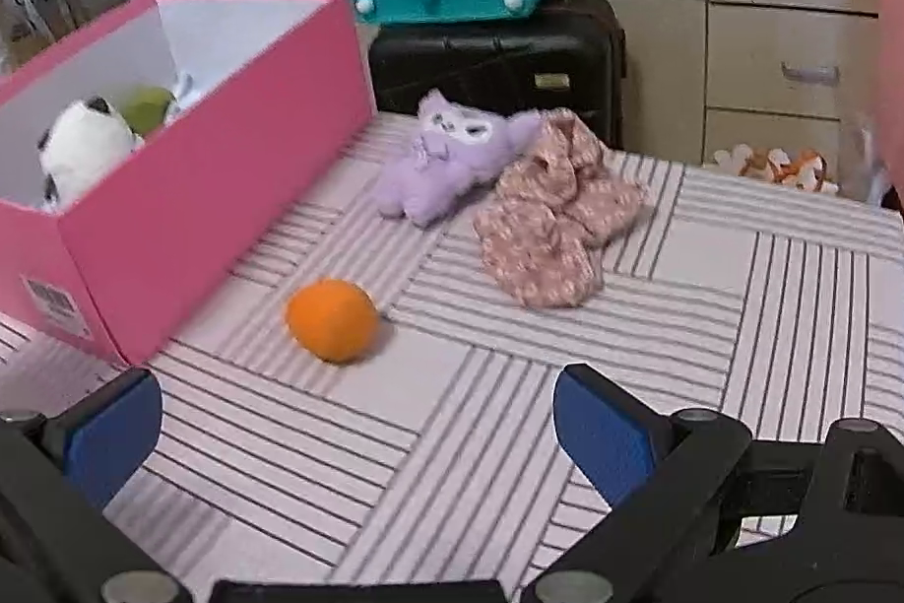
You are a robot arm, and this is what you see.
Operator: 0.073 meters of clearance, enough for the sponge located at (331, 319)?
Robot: yes
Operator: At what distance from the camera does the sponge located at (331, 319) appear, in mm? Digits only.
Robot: 354
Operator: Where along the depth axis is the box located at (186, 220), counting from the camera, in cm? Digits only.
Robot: 40.4
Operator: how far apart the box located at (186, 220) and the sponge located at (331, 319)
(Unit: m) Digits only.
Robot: 0.107
